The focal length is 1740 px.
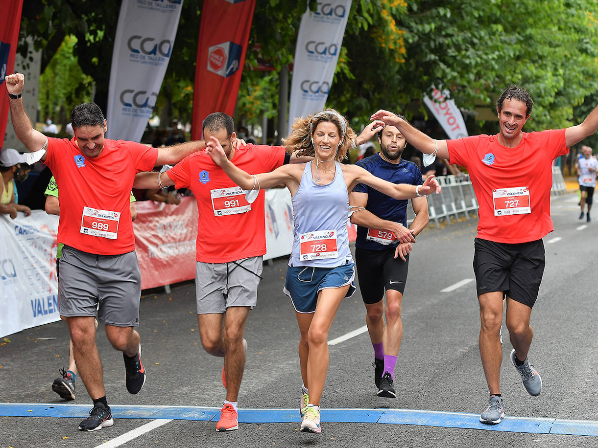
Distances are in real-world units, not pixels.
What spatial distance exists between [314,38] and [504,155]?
61.8ft

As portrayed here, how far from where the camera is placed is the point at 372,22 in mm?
35493

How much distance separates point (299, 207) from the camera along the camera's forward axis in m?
11.3

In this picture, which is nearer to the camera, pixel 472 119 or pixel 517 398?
pixel 517 398

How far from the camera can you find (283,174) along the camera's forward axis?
37.8 ft

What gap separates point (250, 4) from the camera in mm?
25832

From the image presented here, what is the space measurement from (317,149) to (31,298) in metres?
8.34

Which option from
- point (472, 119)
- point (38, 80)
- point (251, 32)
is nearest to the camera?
point (251, 32)

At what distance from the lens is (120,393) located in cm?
1344

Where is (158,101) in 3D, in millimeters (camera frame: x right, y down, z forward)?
(-3470, -3027, 43235)

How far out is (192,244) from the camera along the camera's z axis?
2559cm

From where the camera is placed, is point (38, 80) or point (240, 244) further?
point (38, 80)

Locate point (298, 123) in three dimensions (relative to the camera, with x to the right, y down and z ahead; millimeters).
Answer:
(-3, -686, 11945)

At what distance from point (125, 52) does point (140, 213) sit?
2489mm

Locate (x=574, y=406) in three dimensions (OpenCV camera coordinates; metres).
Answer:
(1.93, 1.28, 12.18)

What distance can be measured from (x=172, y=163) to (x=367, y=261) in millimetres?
1836

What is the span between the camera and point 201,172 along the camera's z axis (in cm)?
1200

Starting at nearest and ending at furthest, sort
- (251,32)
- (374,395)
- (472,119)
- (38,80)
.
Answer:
(374,395)
(251,32)
(38,80)
(472,119)

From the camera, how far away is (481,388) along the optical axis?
13291 mm

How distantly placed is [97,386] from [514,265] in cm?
291

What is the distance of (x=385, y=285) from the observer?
13.3 metres

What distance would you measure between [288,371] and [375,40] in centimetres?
2476

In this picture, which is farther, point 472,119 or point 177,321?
point 472,119
